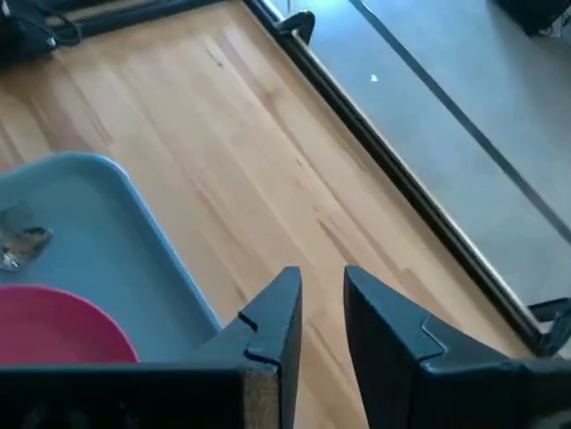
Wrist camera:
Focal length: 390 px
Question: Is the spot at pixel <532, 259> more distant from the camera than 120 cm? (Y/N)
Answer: Y

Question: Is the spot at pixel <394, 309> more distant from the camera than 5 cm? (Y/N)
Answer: Y

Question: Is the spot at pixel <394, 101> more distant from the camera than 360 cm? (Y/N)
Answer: N

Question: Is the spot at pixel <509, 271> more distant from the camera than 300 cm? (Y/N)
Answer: N

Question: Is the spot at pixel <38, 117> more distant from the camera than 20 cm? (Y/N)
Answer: Y

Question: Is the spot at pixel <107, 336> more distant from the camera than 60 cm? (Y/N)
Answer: N

